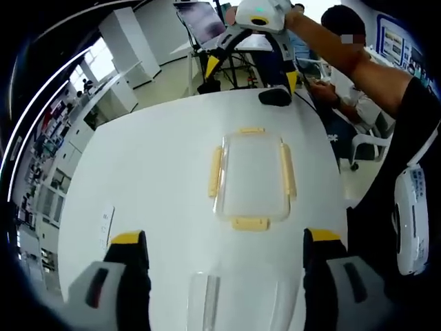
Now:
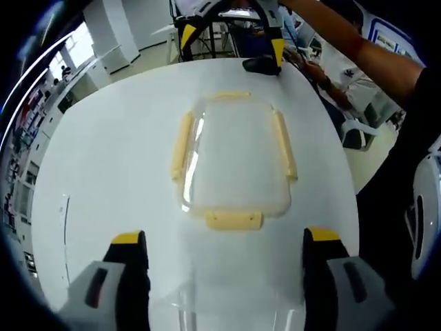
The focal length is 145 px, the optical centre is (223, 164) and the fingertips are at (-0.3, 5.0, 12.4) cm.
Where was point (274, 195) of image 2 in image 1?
[278, 207]
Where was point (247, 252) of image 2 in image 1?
[258, 245]
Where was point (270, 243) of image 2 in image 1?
[274, 239]
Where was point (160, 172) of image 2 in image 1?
[195, 190]
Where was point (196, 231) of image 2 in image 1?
[223, 232]
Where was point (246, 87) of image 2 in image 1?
[262, 119]
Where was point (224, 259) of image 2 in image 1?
[242, 251]
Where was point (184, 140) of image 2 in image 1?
[217, 168]
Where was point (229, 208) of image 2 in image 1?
[246, 216]
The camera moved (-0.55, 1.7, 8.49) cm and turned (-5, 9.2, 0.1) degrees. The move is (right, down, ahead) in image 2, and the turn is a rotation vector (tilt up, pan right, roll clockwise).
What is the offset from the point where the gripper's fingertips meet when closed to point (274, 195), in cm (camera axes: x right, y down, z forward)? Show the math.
Match in image 1: (278, 207)
Lens distortion: too large to triangulate
Depth ≈ 17.0 cm
Right of the camera ≈ 6.3 cm
Down from the camera ≈ 3.8 cm
Offset = (right, down, depth) - fingertips = (6.3, 3.8, 17.0) - (-0.3, 5.0, 12.4) = (6.6, -1.2, 4.6) cm
If I closed now, would that point be between the fingertips? no
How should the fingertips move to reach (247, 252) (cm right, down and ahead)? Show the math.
Match in image 1: (258, 245)
Lens distortion: too large to triangulate
Depth ≈ 14.3 cm
Right of the camera ≈ 2.7 cm
Down from the camera ≈ 10.0 cm
Offset = (right, down, depth) - fingertips = (2.7, 10.0, 14.3) - (-0.3, 5.0, 12.4) = (3.0, 5.0, 1.9) cm
If I closed now, would that point be between the fingertips? no
